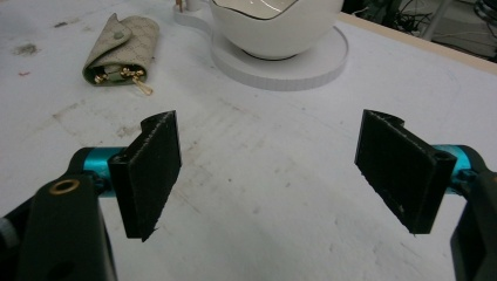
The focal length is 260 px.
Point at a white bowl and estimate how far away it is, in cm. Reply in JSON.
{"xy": [273, 27], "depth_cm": 22.4}
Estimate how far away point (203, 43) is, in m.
0.324
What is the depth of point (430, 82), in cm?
28.2
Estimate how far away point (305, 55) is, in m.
0.286
